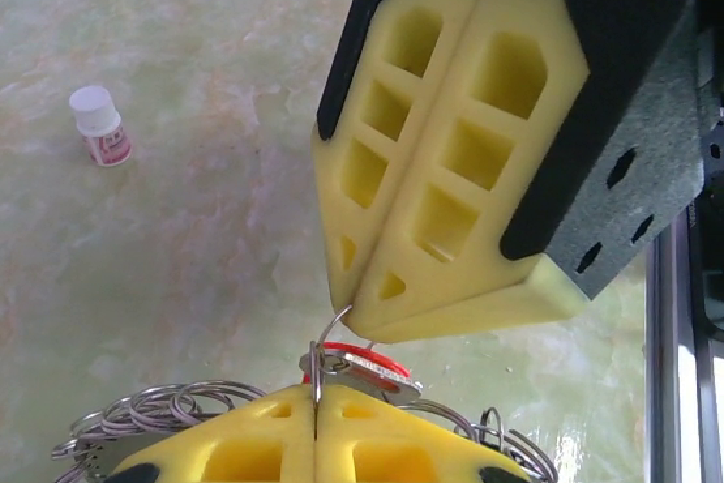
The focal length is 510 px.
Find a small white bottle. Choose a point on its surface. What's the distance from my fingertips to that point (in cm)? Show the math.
Where the fingertips would meet: pixel (316, 380), depth: about 9.5 cm
Small white bottle: pixel (99, 128), depth: about 33.6 cm
Forward = object depth - fingertip depth = 33.6 - 9.5 = 24.1 cm
Right of the fingertips: about -14.0 cm
Down from the fingertips: about -9.0 cm
Straight-line distance = sqrt(forward^2 + right^2 + down^2) = sqrt(24.1^2 + (-14.0)^2 + (-9.0)^2) = 29.3 cm
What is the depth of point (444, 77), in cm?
7.8
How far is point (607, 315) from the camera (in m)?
0.300
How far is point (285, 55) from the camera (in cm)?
44.5
